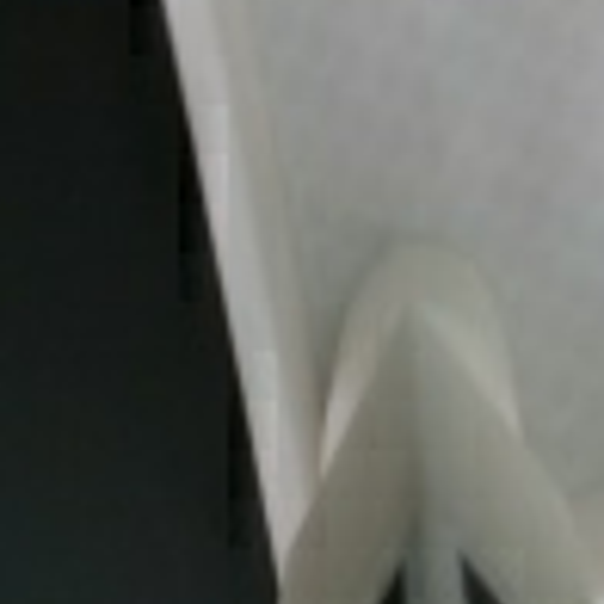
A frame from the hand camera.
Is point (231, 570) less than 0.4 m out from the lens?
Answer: Yes
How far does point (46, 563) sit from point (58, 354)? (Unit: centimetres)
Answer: Roughly 2.5 cm
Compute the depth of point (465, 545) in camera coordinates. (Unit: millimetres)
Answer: Roughly 104 mm
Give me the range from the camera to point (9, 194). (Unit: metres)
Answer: Roughly 0.189 m
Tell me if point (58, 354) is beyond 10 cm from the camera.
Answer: Yes
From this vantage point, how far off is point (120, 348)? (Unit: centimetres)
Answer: Roughly 19.1 cm
